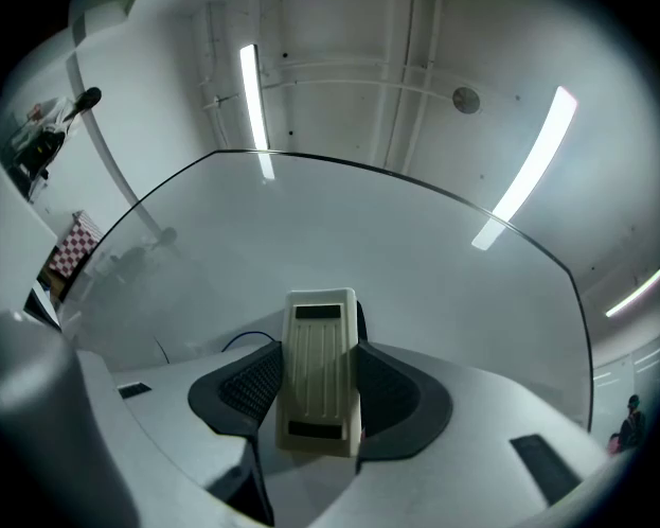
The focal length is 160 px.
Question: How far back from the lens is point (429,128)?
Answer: approximately 48.1 inches

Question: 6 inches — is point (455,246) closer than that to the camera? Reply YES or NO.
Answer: NO

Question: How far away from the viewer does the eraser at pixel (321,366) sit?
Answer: approximately 3.4 inches

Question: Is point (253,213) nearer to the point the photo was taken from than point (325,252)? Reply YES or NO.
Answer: NO

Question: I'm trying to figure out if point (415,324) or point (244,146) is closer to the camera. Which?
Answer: point (415,324)

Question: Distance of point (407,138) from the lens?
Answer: approximately 54.7 inches

